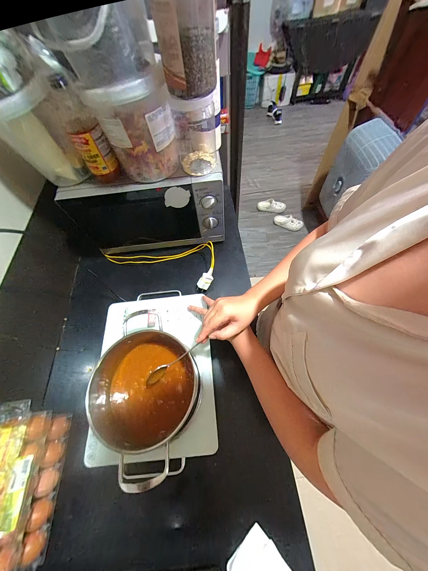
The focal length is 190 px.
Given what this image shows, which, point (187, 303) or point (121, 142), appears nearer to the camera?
point (121, 142)

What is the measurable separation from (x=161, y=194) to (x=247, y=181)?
5.665 feet

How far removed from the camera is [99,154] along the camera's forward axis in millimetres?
445

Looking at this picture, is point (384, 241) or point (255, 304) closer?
point (384, 241)

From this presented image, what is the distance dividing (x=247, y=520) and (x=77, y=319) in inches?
26.00

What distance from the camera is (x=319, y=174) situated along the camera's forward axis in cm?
138.0

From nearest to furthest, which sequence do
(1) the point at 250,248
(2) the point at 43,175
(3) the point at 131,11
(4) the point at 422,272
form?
(4) the point at 422,272 → (3) the point at 131,11 → (2) the point at 43,175 → (1) the point at 250,248

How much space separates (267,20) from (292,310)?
2.679m

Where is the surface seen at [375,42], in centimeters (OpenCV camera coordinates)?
(70.7, -106.5, 85.5)

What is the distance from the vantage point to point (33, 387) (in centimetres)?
51.1

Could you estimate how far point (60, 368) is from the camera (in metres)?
0.561

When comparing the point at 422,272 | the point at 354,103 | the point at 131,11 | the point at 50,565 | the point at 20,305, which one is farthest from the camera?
the point at 354,103

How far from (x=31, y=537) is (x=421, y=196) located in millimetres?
781

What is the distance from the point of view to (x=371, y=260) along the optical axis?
191 mm

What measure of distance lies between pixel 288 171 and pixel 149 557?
251.2 centimetres

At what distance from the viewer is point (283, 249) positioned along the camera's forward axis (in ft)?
5.347

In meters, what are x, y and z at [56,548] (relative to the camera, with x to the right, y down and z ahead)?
(-0.308, 0.515, 0.382)

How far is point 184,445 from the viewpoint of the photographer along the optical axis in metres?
0.405

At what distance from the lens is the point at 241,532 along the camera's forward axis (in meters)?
0.378

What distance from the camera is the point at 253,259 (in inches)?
64.01

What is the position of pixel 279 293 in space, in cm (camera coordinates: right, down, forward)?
(13.8, 1.6, 40.7)

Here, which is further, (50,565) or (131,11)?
(50,565)

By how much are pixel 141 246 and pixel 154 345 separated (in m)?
0.366
